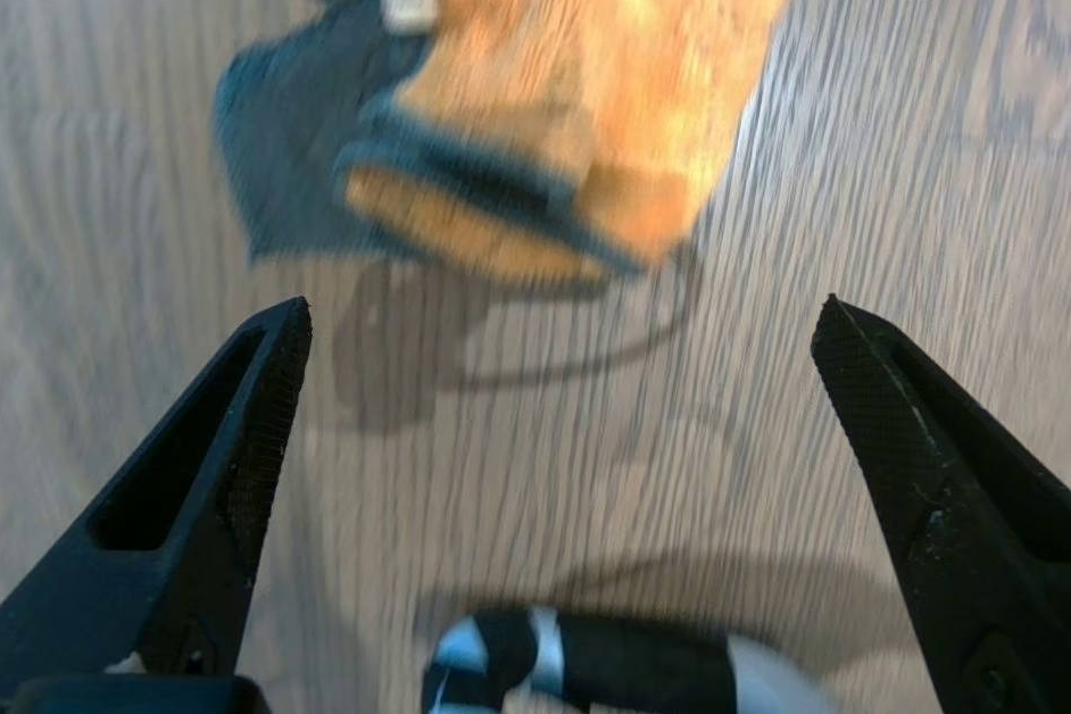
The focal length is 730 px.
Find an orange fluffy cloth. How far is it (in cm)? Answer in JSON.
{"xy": [534, 160], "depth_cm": 17.0}
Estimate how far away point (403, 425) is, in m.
0.270
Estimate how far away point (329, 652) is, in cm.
31.2
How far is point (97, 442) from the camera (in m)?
0.270
